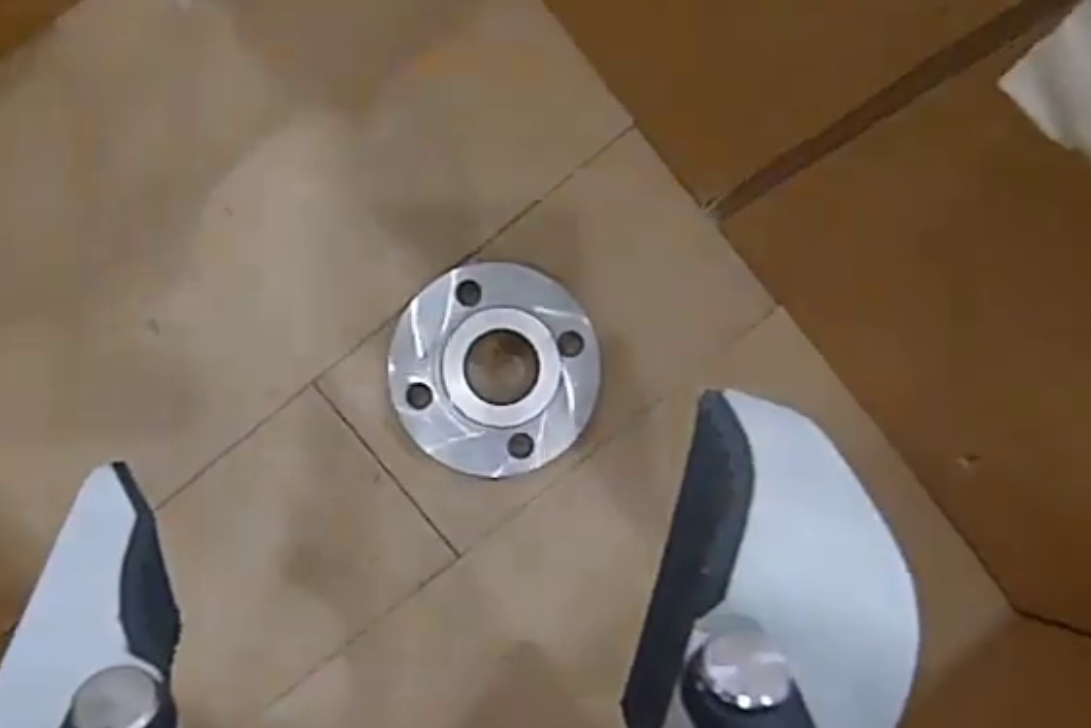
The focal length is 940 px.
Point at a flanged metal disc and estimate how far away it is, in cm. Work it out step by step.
Position in the image: (494, 364)
Endpoints: (494, 263), (494, 478)
Apparent size = 478 − 263 = 215 px
Physical size ≈ 5.8 cm
Distance = focal length × physical size / apparent size = 940 × 5.8 / 215 = 25.4 cm
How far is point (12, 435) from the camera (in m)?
0.252
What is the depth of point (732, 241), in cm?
25.6
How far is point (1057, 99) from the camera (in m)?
0.117
